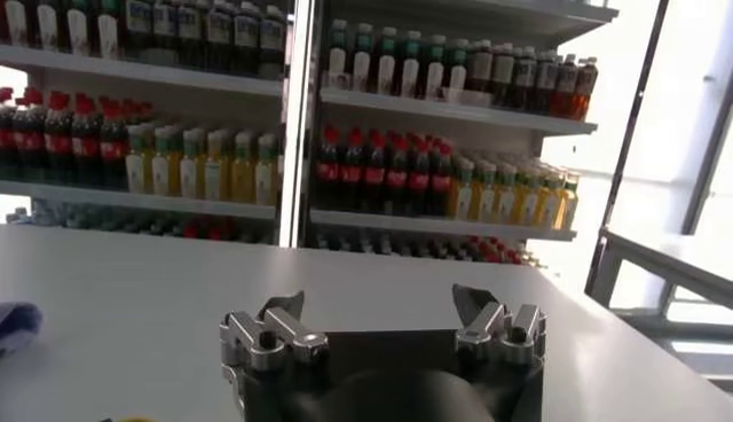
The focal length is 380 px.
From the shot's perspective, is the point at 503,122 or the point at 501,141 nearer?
the point at 503,122

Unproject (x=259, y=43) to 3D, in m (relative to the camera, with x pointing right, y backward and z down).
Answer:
(-0.323, -1.091, -0.498)

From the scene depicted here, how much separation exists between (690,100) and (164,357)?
2402 mm

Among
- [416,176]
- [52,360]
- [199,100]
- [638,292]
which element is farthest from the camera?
[638,292]

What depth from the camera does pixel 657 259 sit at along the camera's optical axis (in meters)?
0.905

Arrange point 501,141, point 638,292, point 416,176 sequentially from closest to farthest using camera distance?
point 416,176 → point 501,141 → point 638,292

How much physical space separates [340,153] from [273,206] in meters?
0.259

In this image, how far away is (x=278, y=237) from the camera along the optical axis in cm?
106.6

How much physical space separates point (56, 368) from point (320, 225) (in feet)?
3.679

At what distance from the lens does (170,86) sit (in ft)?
4.446

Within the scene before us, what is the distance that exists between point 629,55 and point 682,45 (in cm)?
33.3

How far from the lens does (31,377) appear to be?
294 millimetres

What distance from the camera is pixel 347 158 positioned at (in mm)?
1149

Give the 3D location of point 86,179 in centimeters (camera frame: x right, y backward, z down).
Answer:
(-82.4, -108.9, -10.5)

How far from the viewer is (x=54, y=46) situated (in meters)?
1.029

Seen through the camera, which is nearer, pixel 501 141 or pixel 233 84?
pixel 233 84

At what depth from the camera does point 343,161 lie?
1.162 meters

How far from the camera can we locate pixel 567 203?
1.238 metres

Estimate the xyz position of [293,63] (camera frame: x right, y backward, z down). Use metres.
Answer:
(-0.195, -0.951, -0.381)

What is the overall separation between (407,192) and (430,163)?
114mm

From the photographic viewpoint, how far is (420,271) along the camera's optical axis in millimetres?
606

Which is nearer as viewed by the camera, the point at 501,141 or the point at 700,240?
the point at 700,240

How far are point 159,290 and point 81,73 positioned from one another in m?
1.308
